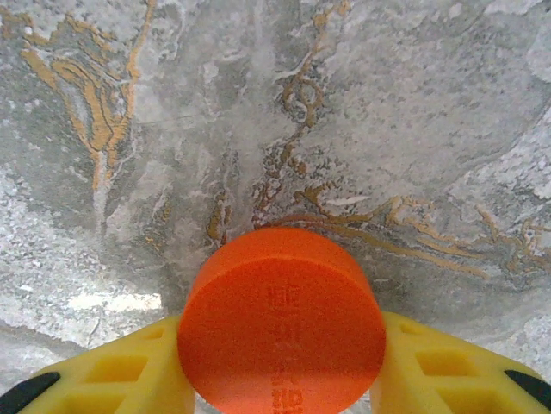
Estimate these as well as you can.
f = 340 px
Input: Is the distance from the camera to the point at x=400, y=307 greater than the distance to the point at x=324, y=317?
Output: Yep
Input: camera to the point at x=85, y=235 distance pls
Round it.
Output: Approximately 9cm
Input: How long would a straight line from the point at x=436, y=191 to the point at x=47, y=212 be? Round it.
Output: Approximately 10cm
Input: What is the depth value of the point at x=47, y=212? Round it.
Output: Approximately 9cm
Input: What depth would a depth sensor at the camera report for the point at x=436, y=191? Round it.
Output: Approximately 9cm
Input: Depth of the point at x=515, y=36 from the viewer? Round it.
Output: Approximately 8cm
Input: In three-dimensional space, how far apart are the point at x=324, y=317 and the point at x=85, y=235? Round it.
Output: Approximately 7cm
